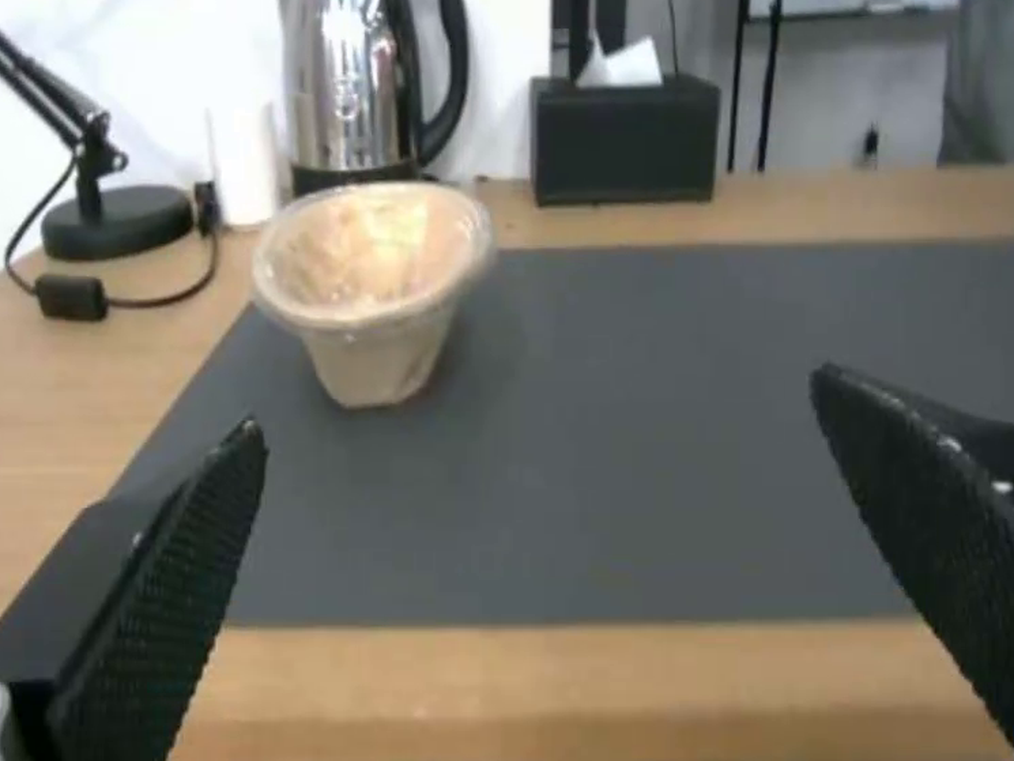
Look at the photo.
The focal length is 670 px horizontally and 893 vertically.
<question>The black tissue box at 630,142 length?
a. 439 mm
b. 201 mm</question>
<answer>b</answer>
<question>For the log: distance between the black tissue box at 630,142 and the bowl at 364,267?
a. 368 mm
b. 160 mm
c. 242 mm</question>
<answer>a</answer>
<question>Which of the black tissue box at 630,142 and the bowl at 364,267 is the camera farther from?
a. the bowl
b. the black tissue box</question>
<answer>b</answer>
